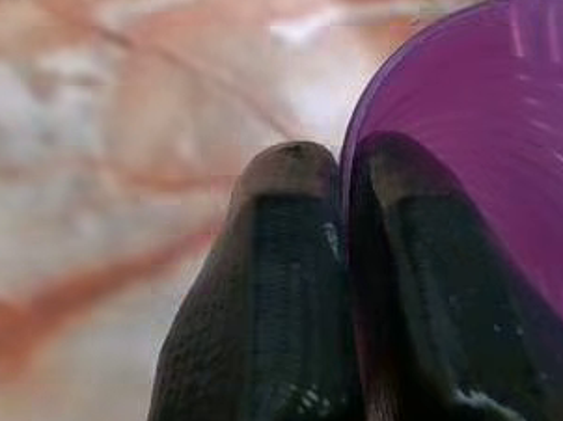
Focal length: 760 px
deeper object, the surface at (x=114, y=349) vs the surface at (x=315, y=79) = the surface at (x=315, y=79)
the surface at (x=97, y=10) depth estimate = 261 mm
the surface at (x=118, y=287) camera depth = 212 mm
the surface at (x=99, y=88) distance to camera = 244 mm
